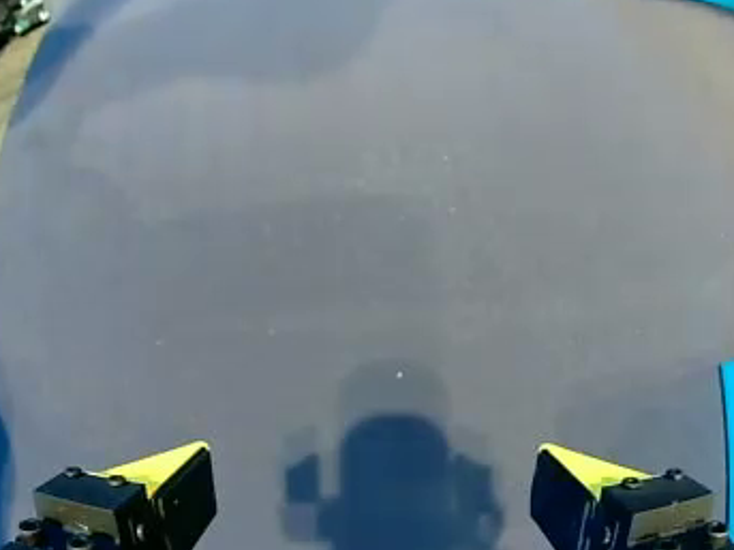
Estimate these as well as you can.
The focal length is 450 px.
which of the point at (358, 542) and the point at (593, 95) does the camera see from farther away
Use a full sentence.
Between the point at (358, 542) and the point at (593, 95), the object deeper in the scene is the point at (593, 95).
which of the point at (512, 514) and the point at (202, 272) does the camera see from farther away
Use a full sentence.
Between the point at (512, 514) and the point at (202, 272), the object deeper in the scene is the point at (202, 272).
How far off is the point at (210, 354) from whoever took this picture? Give it in inches. Use a full sentence.
Relative to the camera, the point at (210, 354) sits at a depth of 11.2 inches.
The point at (339, 491) is how far from the camera? Give it in inches. Use a full sentence.
The point at (339, 491) sits 10.1 inches from the camera.
Distance of the point at (643, 454) from the lens? Give it in inches. Use a full sentence.
From the viewpoint of this photo, the point at (643, 454) is 9.8 inches away.
What's the length of the vector from the point at (512, 514) to the point at (643, 454)? Give it in inches. Use a full sentence.
The distance of the point at (512, 514) from the point at (643, 454) is about 4.0 inches.
